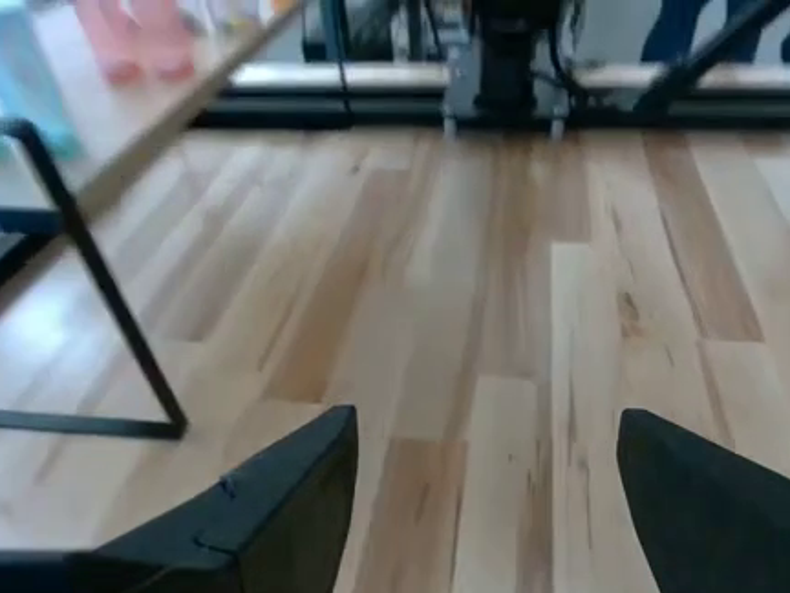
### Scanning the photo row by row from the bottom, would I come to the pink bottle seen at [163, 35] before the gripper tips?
No.

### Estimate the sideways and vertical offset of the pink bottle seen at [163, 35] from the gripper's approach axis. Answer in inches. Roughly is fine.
Left 7 inches / up 4 inches.

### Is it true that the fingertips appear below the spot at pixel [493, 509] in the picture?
No.

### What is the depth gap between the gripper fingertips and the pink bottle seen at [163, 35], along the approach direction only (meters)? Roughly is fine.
0.28 meters.

